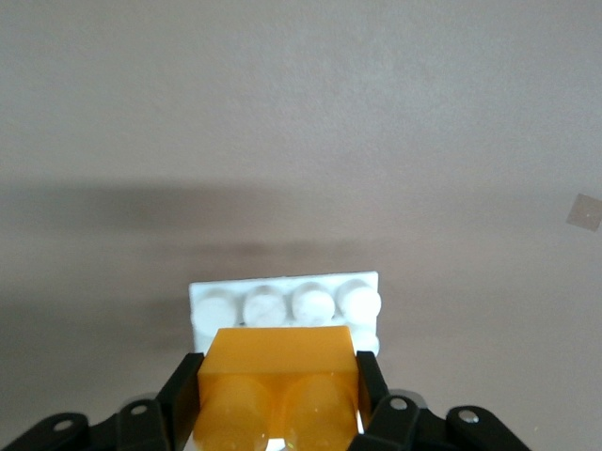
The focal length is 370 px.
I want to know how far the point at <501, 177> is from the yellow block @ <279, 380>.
approx. 21.2 cm

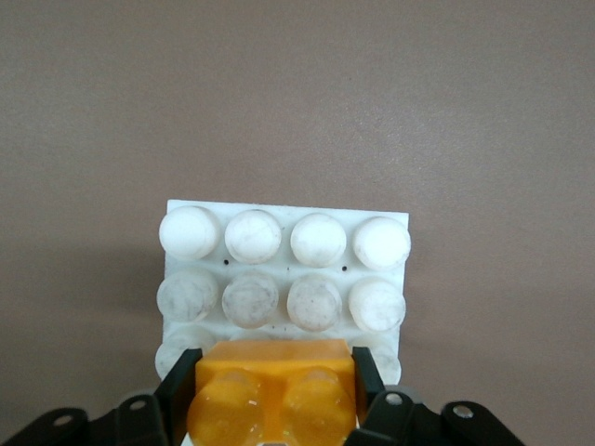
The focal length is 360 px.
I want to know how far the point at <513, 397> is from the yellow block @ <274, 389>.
approx. 14.7 cm

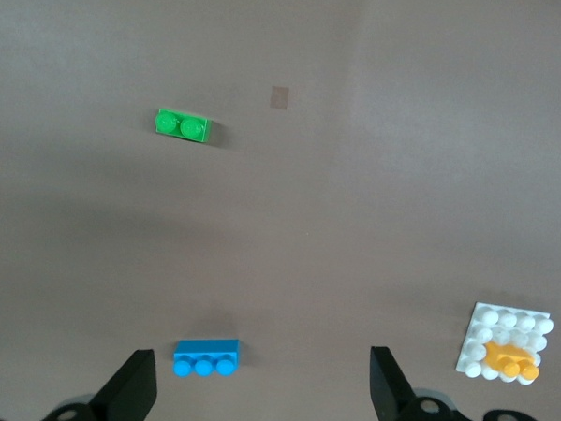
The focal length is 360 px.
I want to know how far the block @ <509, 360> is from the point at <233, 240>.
approx. 47.3 cm

